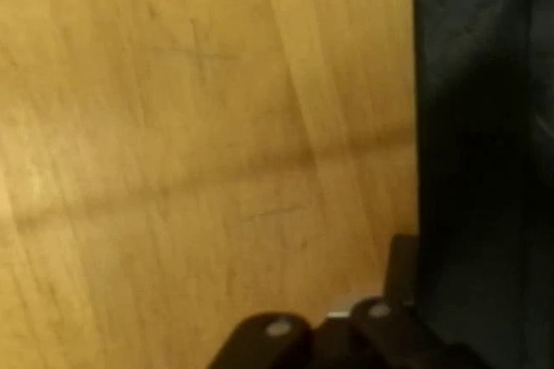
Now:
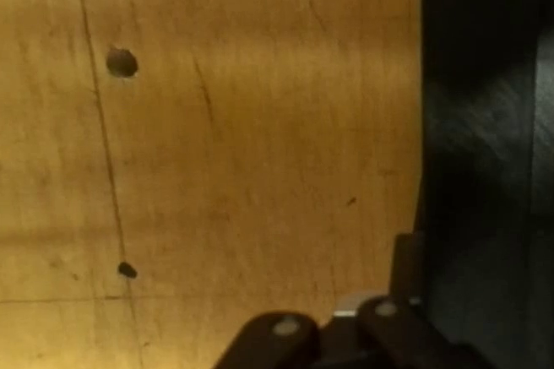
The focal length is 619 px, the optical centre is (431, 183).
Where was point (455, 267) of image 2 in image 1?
moved
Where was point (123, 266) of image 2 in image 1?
out of view
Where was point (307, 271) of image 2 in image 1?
out of view
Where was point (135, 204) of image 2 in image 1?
out of view
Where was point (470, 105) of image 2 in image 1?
moved
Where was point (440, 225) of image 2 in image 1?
moved
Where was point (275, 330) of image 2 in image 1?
on the gripper
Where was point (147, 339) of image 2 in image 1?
out of view
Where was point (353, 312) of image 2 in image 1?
on the gripper
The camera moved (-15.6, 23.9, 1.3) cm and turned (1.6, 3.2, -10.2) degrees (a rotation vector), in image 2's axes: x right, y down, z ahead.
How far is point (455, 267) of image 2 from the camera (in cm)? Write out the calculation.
In image 1: it moved, so can't triangulate
Depth ≈ 15.0 cm
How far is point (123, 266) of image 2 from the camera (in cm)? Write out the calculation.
In image 1: out of view, so can't triangulate
Depth ≈ 21.4 cm
